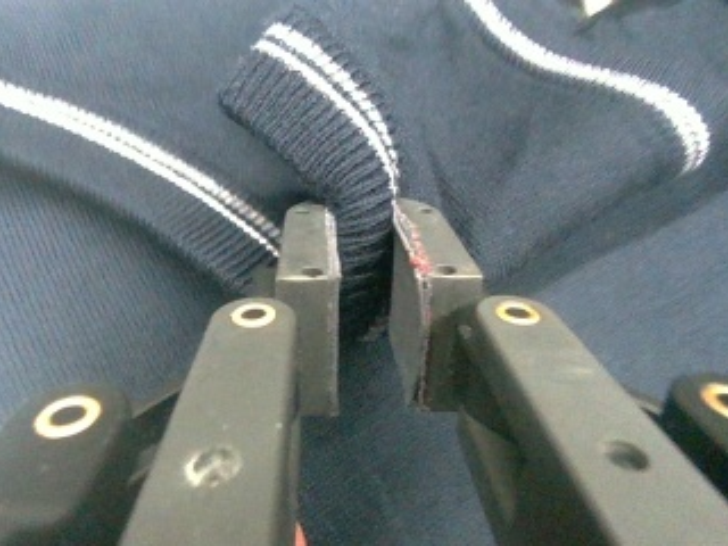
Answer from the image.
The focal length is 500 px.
What distance is there between the surface at (83, 285) and the surface at (226, 392), in inches? about 2.7 inches
Work out whether the surface at (305, 94) or the surface at (226, 392) is the more distant one. the surface at (305, 94)
Tell me how far it is between the surface at (137, 299) and the surface at (103, 126). (Unit: inches) about 1.8 inches
how far the surface at (305, 94) from the surface at (19, 312)
(Unit: inches) about 3.1 inches
Quick sanity check: the surface at (35, 228) more than 3 inches out from the camera? (Y/N) Y
Checking: how far is the surface at (83, 285) from my camera right now, in inches? about 4.3 inches
Is the surface at (103, 126) nearer than 7.3 inches to the camera or not? (Y/N) Y
